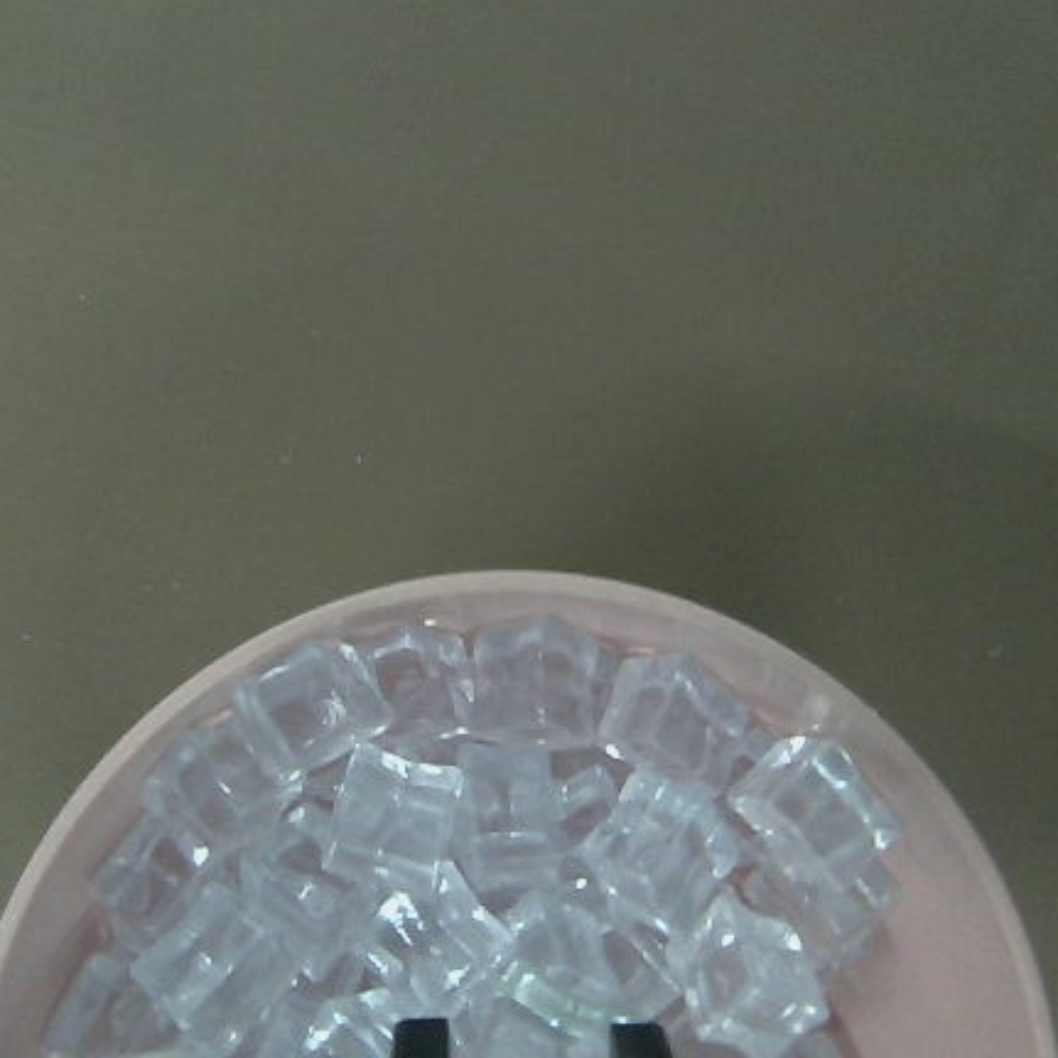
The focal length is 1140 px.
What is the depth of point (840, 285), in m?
0.31
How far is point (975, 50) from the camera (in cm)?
31.9
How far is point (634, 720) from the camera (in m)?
0.24
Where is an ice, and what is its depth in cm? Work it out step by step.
Pixel: (305, 713)
Opposite edges: (249, 744), (369, 670)
Size in the image = sqrt((369 - 249)**2 + (744 - 670)**2) = 141 px
Actual size ~ 2.7 cm
Distance from the camera = focal length * actual size / size in the image = 1140 * 2.7 / 141 = 21.8 cm
